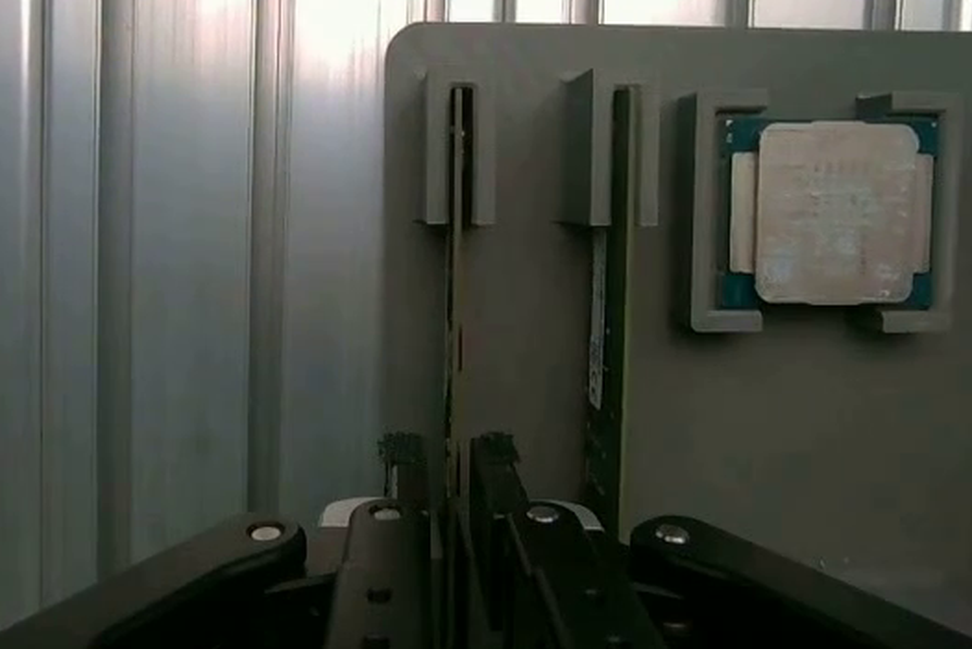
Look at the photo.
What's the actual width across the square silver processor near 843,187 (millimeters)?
43mm, roughly.
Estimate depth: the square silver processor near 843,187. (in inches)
Looks like 6.7in.
